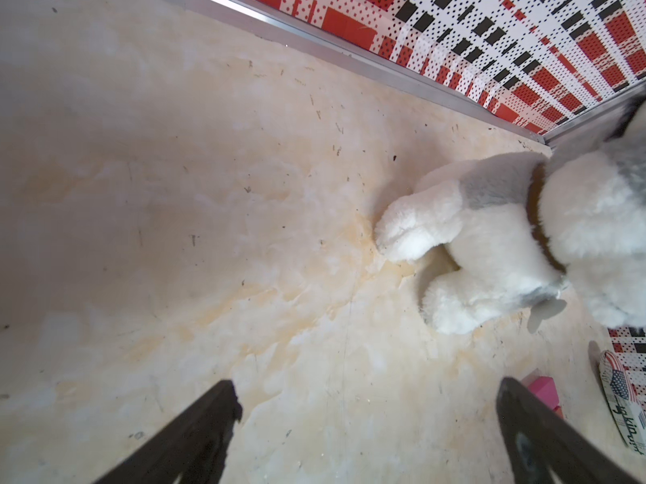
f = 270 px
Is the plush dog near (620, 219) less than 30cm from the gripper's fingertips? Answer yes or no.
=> Yes.
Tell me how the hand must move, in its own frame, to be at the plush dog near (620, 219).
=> 12.7cm right / 3.6cm up / 6.2cm forward.
